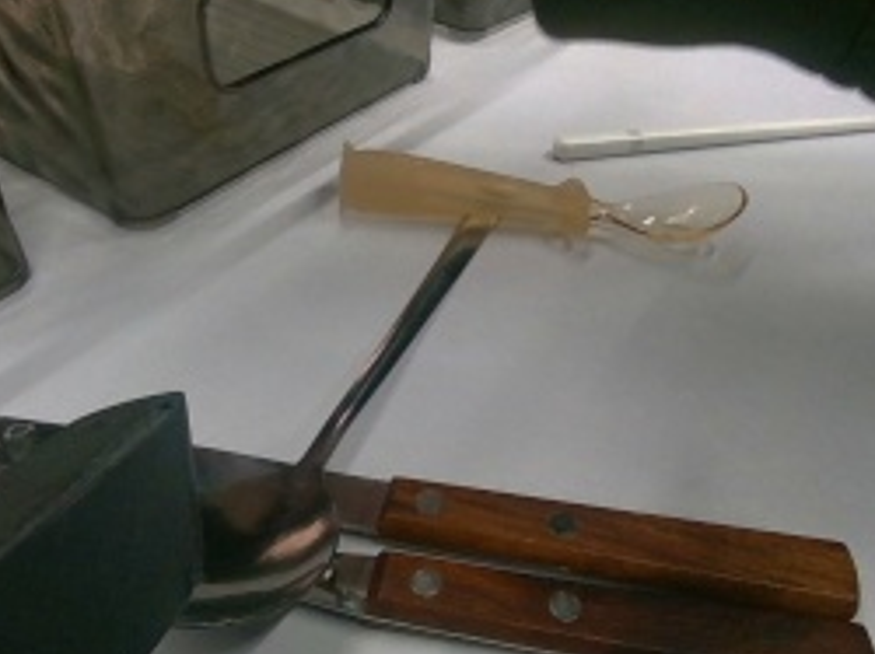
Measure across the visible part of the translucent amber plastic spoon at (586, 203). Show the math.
Actual size ≈ 13.5 cm
Endpoints: (340, 181), (737, 218)
Apparent size = √((737 − 340)² + (218 − 181)²) = 399 px
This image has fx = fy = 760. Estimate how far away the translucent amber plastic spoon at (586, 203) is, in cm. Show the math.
Distance from the camera = focal length × actual size / apparent size = 760 × 13.5 / 399 = 25.7 cm
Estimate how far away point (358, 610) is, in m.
0.144
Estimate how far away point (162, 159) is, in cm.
21.4
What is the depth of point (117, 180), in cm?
21.0
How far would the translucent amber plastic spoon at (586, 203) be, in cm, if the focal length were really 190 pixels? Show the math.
Distance from the camera = focal length × actual size / apparent size = 190 × 13.5 / 399 = 6.4 cm
